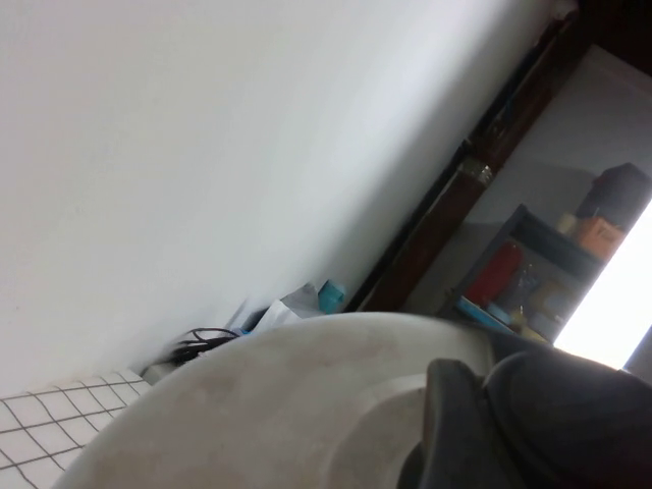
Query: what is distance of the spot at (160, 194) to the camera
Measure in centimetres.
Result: 64.2 centimetres
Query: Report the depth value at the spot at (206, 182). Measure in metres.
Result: 0.706 metres
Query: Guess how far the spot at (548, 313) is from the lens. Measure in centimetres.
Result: 203.5 centimetres
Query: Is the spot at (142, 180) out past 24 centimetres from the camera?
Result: Yes
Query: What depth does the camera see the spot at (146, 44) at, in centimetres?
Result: 48.3 centimetres
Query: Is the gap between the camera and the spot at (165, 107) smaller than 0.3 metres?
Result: No
